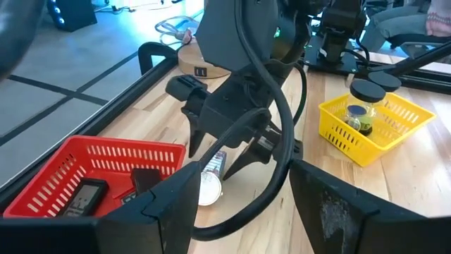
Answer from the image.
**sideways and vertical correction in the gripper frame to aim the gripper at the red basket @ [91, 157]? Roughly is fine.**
left: 19 centimeters, down: 8 centimeters

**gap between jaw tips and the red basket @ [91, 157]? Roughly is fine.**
~27 centimeters

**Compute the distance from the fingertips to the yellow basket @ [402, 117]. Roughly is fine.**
~40 centimeters

